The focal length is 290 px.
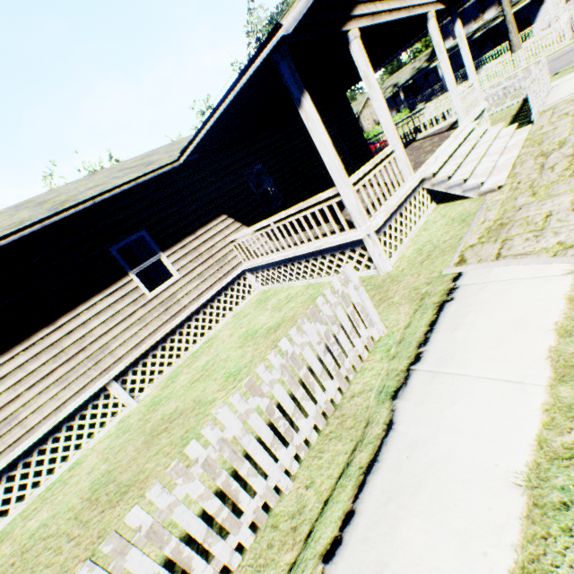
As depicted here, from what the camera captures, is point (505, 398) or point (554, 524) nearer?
point (554, 524)

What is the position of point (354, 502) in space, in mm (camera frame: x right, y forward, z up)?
(612, 2592, -1948)

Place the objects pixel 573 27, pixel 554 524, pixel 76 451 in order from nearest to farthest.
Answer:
pixel 554 524
pixel 76 451
pixel 573 27

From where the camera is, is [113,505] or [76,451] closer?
[113,505]

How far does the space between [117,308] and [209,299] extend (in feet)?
8.13

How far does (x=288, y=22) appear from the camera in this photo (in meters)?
4.10

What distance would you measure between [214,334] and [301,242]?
3801 mm

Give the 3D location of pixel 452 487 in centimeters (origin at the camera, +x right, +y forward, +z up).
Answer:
(133, 230, -161)

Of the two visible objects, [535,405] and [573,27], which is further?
[573,27]

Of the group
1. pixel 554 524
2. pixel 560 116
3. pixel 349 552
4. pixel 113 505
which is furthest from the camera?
pixel 560 116

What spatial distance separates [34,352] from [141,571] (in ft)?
19.6

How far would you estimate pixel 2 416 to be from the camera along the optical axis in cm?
585

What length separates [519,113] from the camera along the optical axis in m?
11.4

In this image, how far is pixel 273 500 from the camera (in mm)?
3008

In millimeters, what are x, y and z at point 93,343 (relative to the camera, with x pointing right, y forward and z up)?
(-4654, 6910, -1350)

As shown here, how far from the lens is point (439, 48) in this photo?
9.05 m

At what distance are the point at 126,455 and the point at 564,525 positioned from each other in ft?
21.1

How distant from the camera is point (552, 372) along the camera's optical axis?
2.61 meters

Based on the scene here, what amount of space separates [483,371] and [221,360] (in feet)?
17.6

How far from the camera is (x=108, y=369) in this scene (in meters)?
7.05

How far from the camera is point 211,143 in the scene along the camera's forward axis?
7.76 meters

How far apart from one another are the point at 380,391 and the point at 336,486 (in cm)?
115

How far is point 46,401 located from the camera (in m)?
6.29
